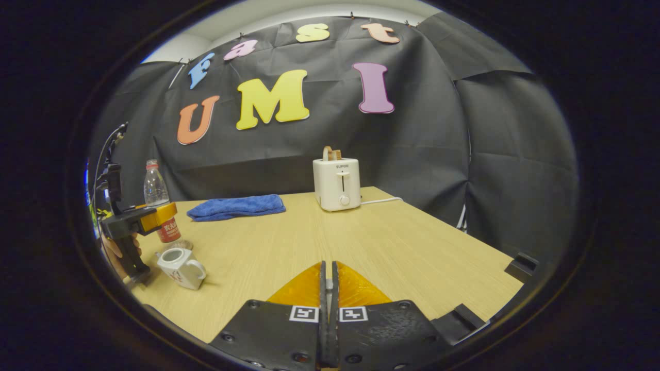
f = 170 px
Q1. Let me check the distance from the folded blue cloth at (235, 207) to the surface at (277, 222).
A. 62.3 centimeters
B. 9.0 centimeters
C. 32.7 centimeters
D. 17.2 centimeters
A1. D.

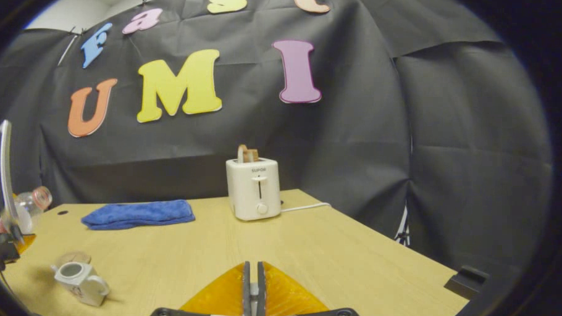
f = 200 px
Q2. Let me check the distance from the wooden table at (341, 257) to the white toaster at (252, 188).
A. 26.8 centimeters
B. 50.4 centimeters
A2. A.

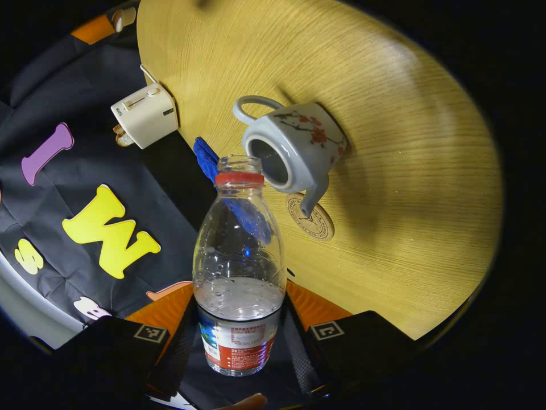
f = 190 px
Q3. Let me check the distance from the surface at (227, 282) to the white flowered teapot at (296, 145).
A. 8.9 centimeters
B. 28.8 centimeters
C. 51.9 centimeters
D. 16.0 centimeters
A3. A.

